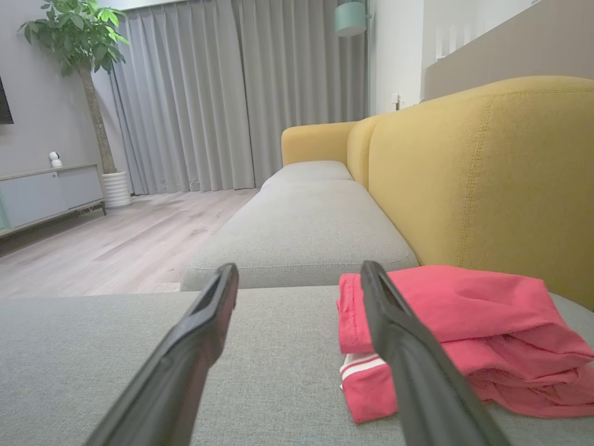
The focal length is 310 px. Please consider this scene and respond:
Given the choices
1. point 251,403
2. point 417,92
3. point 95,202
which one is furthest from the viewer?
point 95,202

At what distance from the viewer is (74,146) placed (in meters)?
3.102

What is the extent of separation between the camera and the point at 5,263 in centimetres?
184.5

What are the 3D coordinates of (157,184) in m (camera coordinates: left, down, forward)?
(1.857, -0.511, 4.091)

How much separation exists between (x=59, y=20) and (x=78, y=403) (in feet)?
11.986

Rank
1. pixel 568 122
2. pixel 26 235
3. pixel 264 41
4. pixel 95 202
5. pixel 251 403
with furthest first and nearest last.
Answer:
pixel 264 41, pixel 95 202, pixel 26 235, pixel 568 122, pixel 251 403

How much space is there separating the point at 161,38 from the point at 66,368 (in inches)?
163.58

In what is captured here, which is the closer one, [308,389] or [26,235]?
[308,389]

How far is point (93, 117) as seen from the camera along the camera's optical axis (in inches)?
127.34

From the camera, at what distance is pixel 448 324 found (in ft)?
0.825

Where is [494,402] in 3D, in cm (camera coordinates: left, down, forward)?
(-16.8, 15.2, 24.4)

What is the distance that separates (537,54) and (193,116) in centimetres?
363.5

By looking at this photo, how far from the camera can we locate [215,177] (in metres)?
3.996

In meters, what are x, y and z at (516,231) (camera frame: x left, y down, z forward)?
(-0.387, 0.016, 0.533)

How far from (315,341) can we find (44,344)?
34.2cm

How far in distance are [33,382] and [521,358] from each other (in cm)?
46.6

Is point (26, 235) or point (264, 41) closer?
point (26, 235)

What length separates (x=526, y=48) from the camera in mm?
839

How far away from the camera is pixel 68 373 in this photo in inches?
12.05

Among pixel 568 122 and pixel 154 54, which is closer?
pixel 568 122

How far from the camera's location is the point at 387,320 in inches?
3.23

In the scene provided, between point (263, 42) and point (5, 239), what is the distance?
311.6cm

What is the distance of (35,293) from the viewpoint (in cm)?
138.8
